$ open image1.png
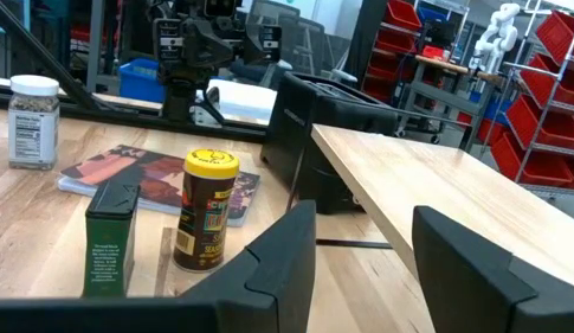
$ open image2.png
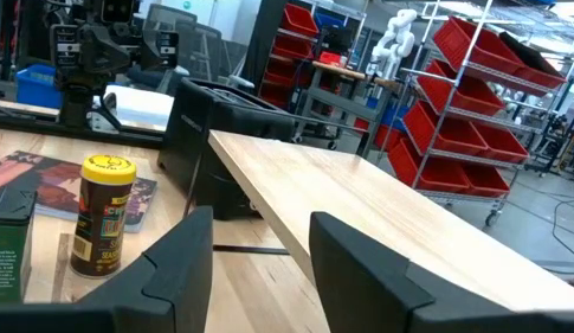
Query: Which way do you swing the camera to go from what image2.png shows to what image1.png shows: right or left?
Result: left
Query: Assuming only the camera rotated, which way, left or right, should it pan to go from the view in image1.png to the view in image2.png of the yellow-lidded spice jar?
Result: right
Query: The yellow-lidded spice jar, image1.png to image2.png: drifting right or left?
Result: left
